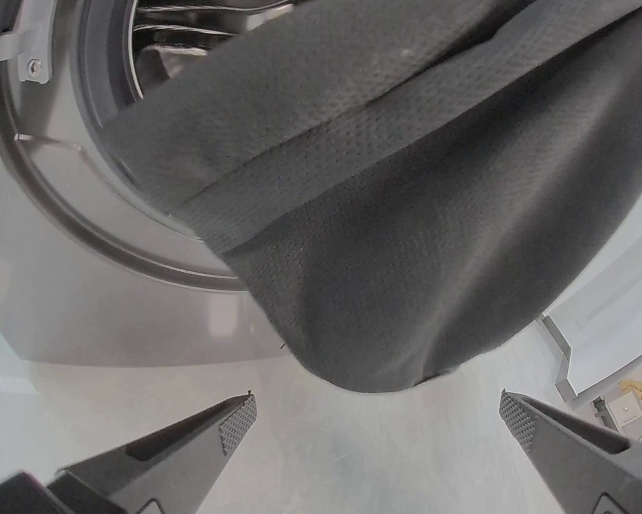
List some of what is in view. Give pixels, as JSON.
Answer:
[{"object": "dark garment", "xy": [413, 182]}]

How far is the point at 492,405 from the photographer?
0.718 meters

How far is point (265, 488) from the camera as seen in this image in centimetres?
32.4

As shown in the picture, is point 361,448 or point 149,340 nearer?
point 149,340

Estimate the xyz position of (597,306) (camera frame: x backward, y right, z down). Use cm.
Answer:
(-144.6, 237.6, 42.0)

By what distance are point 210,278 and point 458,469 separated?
0.721m

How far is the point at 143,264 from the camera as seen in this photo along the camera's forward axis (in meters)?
0.220

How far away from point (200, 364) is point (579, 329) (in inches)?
109.54

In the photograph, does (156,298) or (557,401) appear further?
(557,401)

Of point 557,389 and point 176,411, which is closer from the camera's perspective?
point 176,411

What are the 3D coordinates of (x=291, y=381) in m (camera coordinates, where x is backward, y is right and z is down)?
(-0.488, -0.064, 0.243)

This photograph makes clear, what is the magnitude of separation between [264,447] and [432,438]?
1.389 feet

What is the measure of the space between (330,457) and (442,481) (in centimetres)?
30.7

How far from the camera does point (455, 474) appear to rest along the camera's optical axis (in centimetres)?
46.5

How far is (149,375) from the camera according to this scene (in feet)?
1.201

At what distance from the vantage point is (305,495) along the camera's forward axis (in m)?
0.338

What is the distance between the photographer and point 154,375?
1.216 feet

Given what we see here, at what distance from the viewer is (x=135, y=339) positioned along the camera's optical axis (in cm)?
30.1
